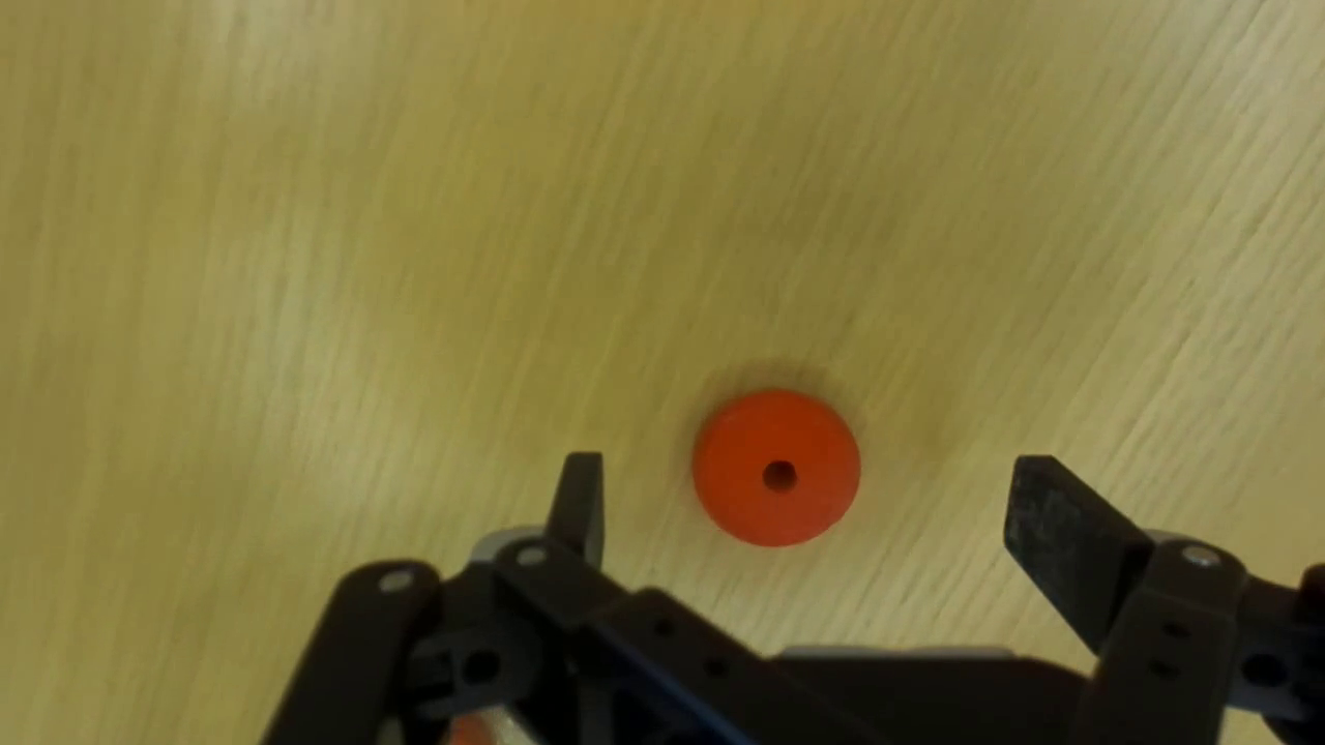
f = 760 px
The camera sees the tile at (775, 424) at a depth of 0.166 metres.
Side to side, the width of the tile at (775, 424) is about 0.037 metres.
